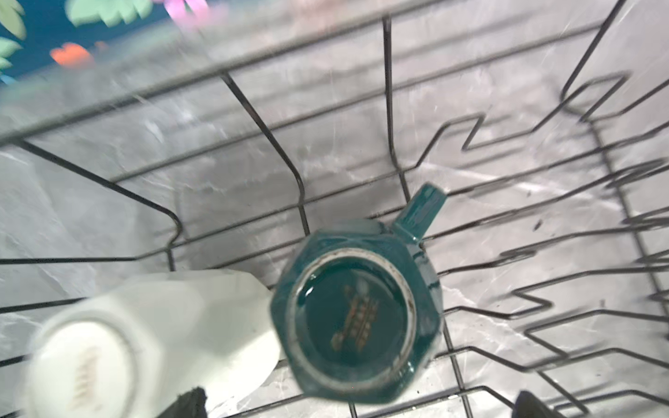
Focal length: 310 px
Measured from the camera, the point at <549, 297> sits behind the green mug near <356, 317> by 112 millimeters.
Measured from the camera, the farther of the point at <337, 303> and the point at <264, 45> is the point at <264, 45>.
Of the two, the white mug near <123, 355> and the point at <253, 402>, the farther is the point at <253, 402>.
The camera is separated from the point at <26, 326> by 282 millimeters.
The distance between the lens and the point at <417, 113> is 264 millimeters.
